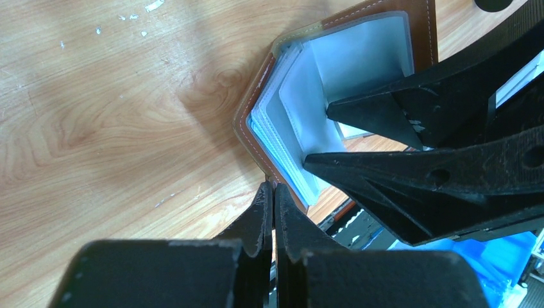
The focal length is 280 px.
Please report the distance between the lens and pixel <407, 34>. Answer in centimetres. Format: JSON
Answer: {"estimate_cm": 15.5}
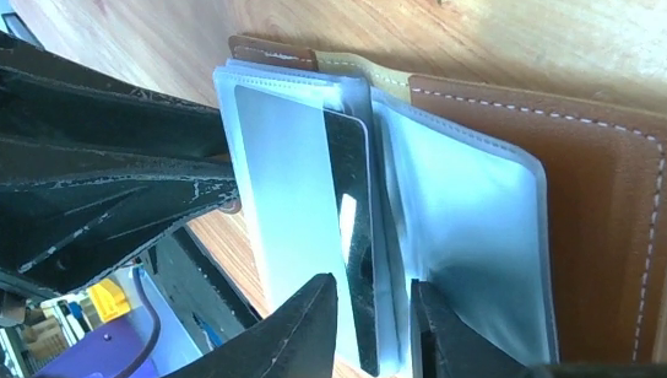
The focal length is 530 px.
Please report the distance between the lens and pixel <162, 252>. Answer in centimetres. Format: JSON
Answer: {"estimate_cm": 43.3}
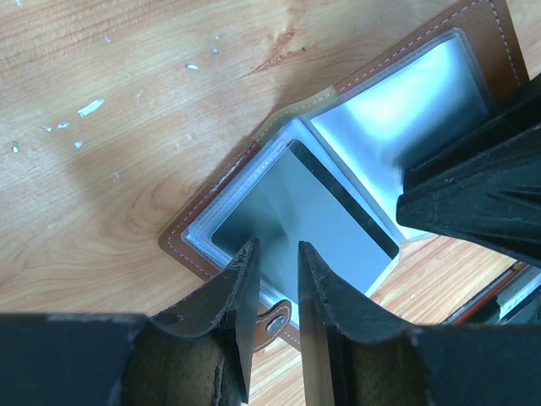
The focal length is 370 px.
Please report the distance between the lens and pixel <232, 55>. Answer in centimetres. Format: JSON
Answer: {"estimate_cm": 14.0}
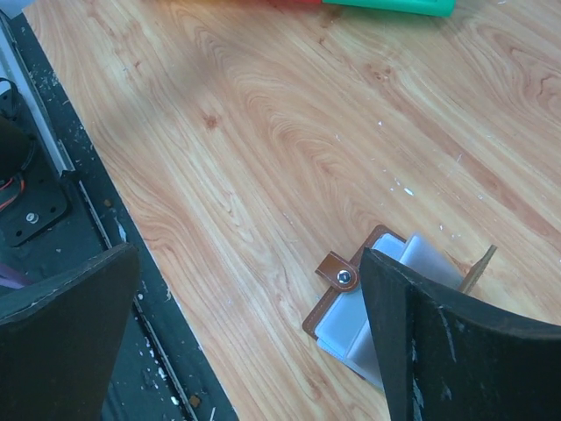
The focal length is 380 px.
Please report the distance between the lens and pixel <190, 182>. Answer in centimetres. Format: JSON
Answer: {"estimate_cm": 35.3}
